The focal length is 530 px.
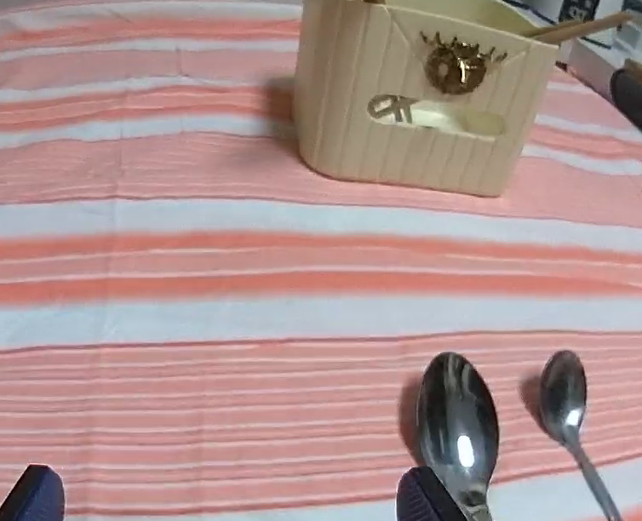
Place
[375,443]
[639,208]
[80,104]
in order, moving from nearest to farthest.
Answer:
[375,443], [80,104], [639,208]

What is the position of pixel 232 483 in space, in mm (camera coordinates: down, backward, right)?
(86, -188, -33)

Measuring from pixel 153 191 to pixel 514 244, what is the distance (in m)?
0.237

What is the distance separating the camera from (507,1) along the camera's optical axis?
2.455ft

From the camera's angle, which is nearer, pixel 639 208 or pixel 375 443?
pixel 375 443

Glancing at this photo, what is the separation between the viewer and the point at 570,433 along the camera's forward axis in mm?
228

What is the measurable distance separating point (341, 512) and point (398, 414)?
5.5 centimetres

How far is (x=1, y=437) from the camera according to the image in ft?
0.587

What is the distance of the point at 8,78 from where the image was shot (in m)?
0.419

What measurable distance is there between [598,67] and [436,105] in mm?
498

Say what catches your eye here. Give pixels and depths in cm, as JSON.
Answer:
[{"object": "slimmer spoon", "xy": [568, 414], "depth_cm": 22.7}, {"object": "cream ribbed holder", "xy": [418, 82], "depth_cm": 31.1}, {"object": "cloth", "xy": [146, 215], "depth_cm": 29.4}, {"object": "larger spoon", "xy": [457, 427], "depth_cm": 20.6}]

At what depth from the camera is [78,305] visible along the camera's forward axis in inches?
9.35

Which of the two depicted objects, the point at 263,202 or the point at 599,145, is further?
the point at 599,145

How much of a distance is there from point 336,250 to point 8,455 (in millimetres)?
200

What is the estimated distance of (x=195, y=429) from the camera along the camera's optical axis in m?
0.202

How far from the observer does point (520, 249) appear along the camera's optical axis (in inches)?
13.31

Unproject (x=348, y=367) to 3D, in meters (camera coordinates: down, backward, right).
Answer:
(0.049, -0.241, 0.013)

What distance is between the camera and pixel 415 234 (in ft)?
1.067
